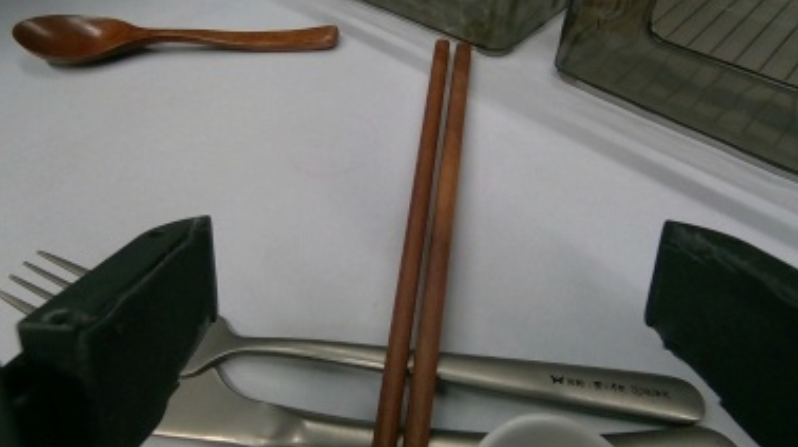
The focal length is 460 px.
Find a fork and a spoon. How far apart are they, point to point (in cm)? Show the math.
Fork: pixel (606, 391), depth ≈ 11.9 cm
Spoon: pixel (68, 39), depth ≈ 25.2 cm
Gap across the image ≈ 27.1 cm
Depth gap = 25.2 − 11.9 = 13.3 cm
Straight-line distance = √(gap across the image² + depth gap²) = √(27.1² + 13.3²) = 30.2 cm
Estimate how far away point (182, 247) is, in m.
0.073
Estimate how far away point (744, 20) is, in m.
0.225
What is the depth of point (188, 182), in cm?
18.9
